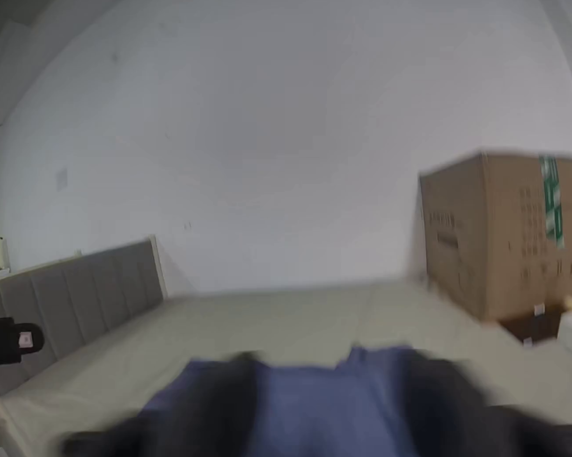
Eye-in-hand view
- Tell me how far into the scene the spot at pixel <367, 310> sits, measured from the camera.
- 0.822 m
- Is the spot at pixel <187, 88> less than 3 m away from where the picture was taken? (Y/N)
- Y
- Pick the nearer of the spot at pixel <497, 375> and the spot at pixel <328, 275>.
- the spot at pixel <497, 375>
- Camera-to-spot at pixel <431, 110> range?
- 1.047 m
- What's the depth to the spot at pixel <295, 121>?
- 1.208 m
